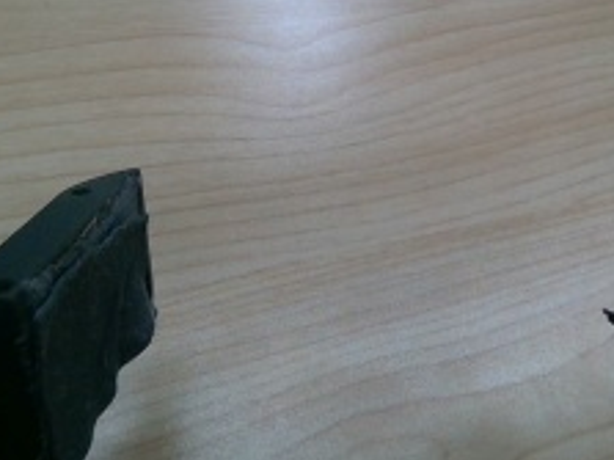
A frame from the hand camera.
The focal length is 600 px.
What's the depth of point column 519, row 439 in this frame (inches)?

4.5 inches

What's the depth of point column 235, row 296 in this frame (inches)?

5.0 inches

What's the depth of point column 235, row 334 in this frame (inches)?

4.8 inches

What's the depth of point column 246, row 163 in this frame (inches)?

5.8 inches

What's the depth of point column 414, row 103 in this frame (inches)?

6.5 inches

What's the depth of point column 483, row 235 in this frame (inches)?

5.6 inches

